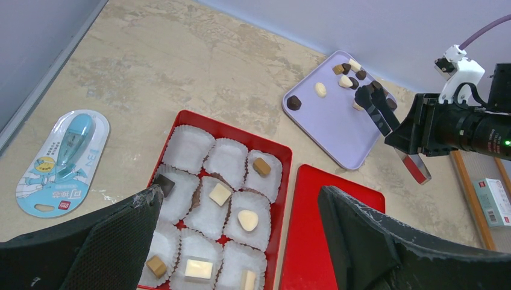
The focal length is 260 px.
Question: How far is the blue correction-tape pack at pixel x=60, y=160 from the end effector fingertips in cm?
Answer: 33.9 centimeters

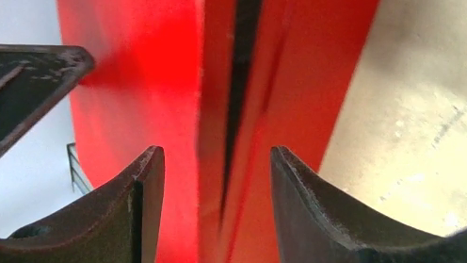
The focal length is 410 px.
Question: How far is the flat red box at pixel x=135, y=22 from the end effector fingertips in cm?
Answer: 6.7 centimeters

